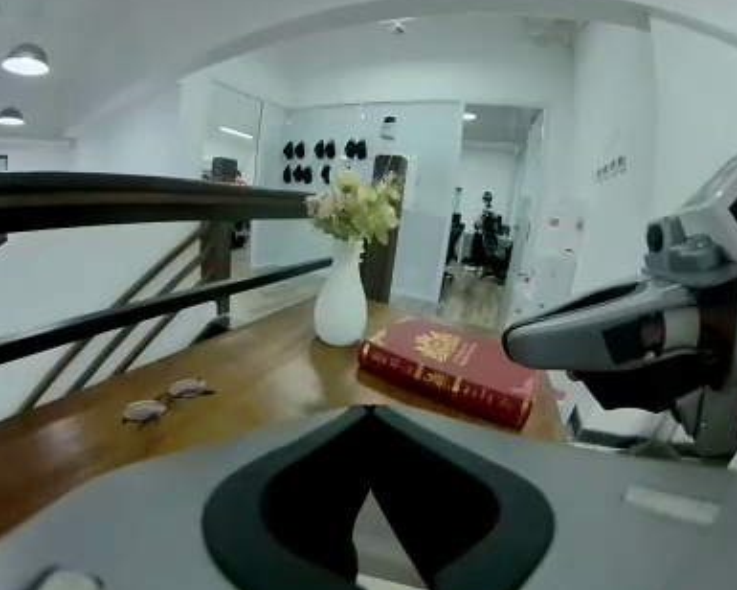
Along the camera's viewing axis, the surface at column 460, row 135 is 284.8 cm out.
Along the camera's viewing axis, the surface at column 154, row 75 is 191.3 cm out.
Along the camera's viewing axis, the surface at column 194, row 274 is 198.3 cm out.
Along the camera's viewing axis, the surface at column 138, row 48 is 189.0 cm out.
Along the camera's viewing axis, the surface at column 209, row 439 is 28.4 cm out.
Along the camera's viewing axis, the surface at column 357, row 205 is 46.7 cm out.
